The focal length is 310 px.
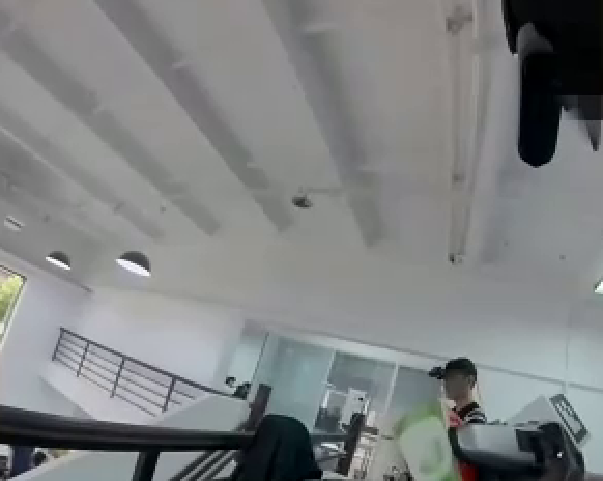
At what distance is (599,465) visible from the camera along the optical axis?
1.820 meters

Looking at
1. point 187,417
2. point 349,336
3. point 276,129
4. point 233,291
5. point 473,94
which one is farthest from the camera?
point 233,291

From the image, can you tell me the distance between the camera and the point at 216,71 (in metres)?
2.960

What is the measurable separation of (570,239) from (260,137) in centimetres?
344.7

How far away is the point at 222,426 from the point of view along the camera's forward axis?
2.862 m

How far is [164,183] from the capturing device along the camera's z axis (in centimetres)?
456.9

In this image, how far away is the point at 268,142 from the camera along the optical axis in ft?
11.708

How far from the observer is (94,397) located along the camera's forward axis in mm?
4825

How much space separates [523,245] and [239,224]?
160.24 inches

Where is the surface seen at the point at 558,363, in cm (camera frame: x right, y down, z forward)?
(283.3, 119.4, 261.5)

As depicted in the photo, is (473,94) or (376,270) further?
(376,270)

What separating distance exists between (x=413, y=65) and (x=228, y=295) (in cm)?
408.8

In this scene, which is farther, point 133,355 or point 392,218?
point 133,355

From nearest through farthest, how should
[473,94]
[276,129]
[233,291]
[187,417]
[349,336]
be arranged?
1. [473,94]
2. [187,417]
3. [276,129]
4. [349,336]
5. [233,291]

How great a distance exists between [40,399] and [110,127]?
5.601 metres

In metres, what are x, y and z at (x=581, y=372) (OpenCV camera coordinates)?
(3.049, 1.241, 2.446)

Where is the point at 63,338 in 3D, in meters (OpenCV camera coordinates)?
(-5.322, 1.866, 5.833)

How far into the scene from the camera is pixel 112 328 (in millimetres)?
5613

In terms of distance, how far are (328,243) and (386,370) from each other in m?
2.252

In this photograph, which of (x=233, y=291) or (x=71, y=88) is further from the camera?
(x=233, y=291)

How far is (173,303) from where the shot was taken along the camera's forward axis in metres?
5.369

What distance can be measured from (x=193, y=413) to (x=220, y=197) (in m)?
3.062

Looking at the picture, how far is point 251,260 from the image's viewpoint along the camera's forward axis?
206.33 inches
